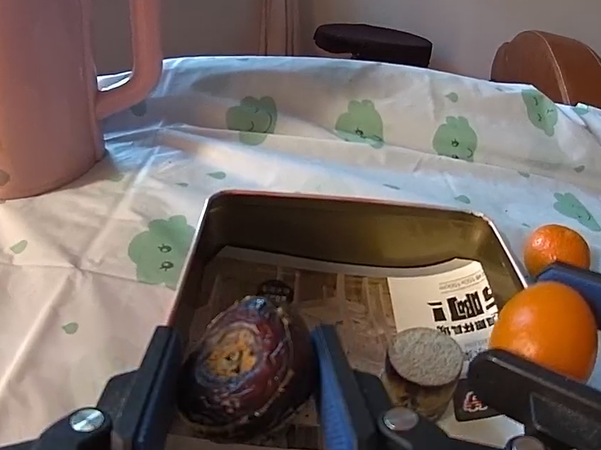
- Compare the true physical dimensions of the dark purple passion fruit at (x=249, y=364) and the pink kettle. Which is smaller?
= dark purple passion fruit
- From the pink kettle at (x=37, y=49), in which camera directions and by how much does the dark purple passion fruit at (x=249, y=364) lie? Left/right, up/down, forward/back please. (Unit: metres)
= right by 0.145; down by 0.157; back by 0.158
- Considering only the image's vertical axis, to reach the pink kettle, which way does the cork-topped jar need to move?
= up
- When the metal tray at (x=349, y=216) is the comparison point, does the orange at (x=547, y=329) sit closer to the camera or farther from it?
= closer
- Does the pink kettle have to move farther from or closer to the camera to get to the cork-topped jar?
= closer
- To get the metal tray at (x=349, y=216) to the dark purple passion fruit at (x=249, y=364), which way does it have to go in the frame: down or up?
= down
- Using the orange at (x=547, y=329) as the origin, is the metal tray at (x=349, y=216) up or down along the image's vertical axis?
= up
